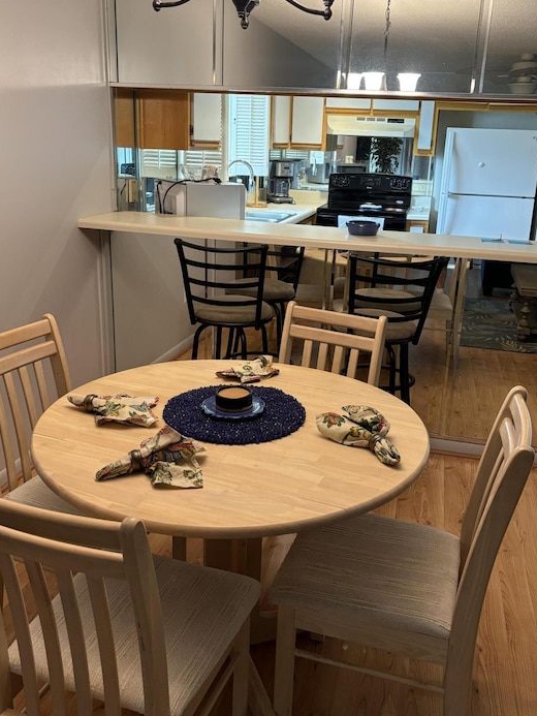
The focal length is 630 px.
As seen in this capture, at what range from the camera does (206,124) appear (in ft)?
13.6

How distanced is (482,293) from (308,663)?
187 cm

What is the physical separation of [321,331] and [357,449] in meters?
0.73

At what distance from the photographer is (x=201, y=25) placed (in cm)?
317

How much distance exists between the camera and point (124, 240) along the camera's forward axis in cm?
358

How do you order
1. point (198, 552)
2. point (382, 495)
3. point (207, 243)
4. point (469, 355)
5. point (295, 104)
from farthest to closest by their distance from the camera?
point (295, 104) → point (207, 243) → point (469, 355) → point (198, 552) → point (382, 495)

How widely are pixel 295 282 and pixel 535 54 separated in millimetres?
1550

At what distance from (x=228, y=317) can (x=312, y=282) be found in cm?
48

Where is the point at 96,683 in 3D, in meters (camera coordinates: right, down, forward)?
(-0.32, 0.60, 1.21)

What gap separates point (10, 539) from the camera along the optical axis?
100 centimetres

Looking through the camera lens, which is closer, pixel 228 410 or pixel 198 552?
pixel 228 410

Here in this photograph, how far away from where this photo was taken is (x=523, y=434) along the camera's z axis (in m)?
1.31

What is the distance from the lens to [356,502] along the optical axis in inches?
52.5

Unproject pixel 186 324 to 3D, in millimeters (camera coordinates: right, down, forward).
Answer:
(-578, -236, 4468)

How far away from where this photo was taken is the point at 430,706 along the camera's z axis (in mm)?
1753

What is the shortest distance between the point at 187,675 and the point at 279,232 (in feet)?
7.39

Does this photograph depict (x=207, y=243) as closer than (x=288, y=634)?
No

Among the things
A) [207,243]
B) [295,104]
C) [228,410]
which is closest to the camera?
[228,410]

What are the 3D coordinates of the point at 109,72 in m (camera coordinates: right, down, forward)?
(-0.84, -1.51, 3.31)

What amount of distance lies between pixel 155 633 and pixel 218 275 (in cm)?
323

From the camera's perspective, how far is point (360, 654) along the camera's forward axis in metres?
1.93

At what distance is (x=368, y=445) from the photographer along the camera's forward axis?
1.57 metres

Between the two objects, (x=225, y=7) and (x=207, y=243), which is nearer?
(x=225, y=7)
